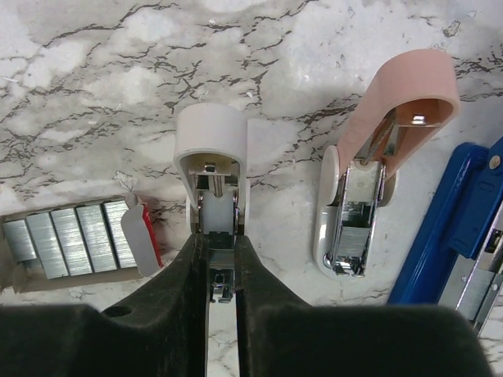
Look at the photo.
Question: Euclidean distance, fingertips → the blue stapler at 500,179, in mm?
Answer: I'd put it at 115 millimetres.

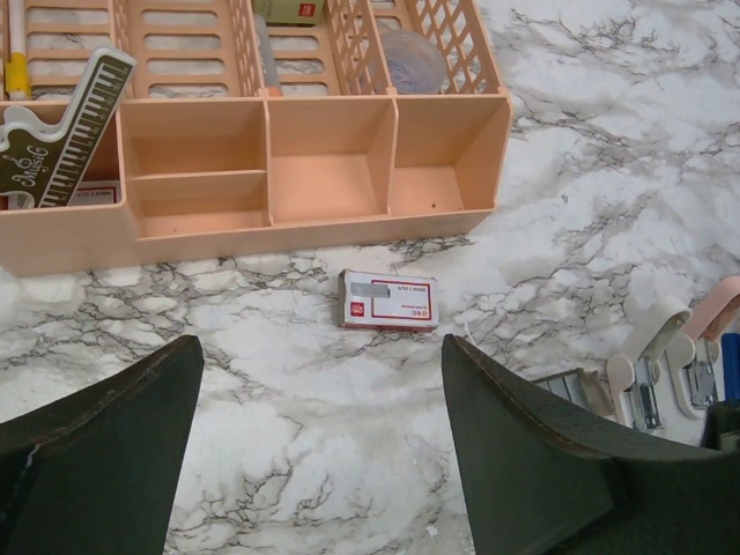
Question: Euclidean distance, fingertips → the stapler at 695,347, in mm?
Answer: I'd put it at 362 millimetres.

